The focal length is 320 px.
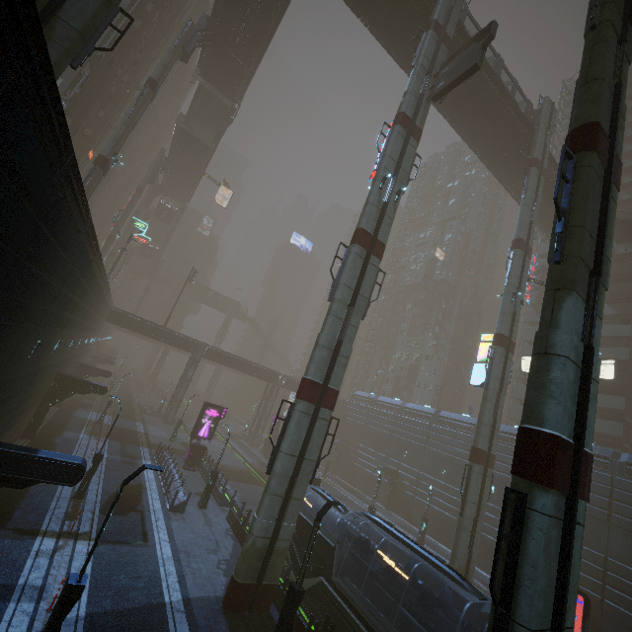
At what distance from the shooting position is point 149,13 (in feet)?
120

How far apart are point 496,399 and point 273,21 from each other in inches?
1570

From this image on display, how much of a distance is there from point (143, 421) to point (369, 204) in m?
39.3

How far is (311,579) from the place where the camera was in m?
15.3

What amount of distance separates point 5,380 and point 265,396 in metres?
42.9

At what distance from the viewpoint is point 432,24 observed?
22.6 metres

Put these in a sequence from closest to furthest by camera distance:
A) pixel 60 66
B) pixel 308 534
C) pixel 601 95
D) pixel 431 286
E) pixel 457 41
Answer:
pixel 601 95
pixel 60 66
pixel 308 534
pixel 457 41
pixel 431 286

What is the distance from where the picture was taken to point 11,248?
7.60m

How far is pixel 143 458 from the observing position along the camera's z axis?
27500 millimetres

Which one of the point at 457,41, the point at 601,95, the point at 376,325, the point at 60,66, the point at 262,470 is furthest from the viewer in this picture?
the point at 376,325

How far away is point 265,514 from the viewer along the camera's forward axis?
14.2m

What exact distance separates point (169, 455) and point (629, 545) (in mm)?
37315

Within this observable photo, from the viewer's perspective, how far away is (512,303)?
26.1m

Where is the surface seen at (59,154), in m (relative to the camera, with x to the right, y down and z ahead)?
(-6.66, -4.20, 8.21)

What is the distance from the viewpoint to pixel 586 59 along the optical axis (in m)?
10.3

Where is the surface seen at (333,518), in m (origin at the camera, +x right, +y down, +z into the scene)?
(1.05, 12.36, 19.25)

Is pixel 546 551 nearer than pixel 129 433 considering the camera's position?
Yes

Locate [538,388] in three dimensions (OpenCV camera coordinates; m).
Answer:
(5.18, 1.69, 7.35)

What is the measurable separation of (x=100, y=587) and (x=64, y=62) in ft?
64.5

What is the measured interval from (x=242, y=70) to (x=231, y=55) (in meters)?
1.68

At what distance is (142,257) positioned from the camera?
77.1 m

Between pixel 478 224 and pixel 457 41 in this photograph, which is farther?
pixel 478 224
